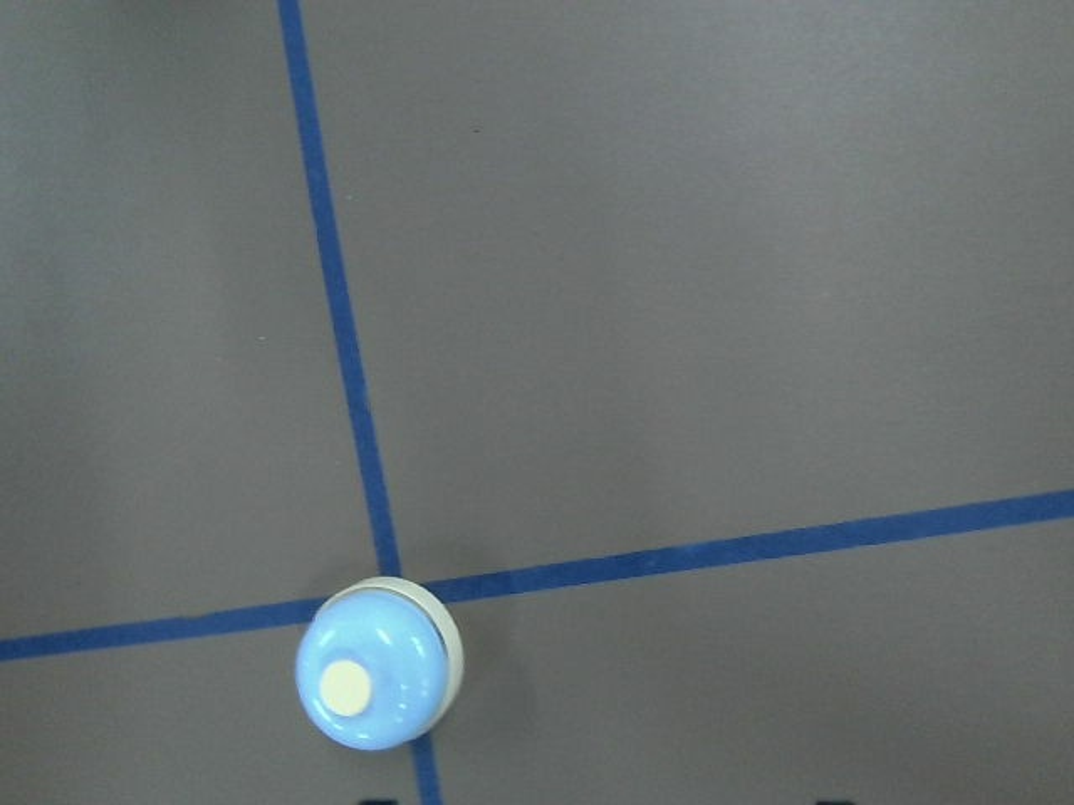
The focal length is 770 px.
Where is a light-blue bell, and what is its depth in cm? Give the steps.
Position in the image: (378, 666)
Edges: (303, 702), (454, 626)
Span in pixels = sqrt((454 - 303)^2 + (702 - 626)^2) = 169 px
Actual span ≈ 6.3 cm
Depth = focal length * actual span / span in pixels = 770 * 6.3 / 169 = 28.7 cm
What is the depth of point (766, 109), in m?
0.30
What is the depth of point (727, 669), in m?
0.30
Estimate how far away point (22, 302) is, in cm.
36.8
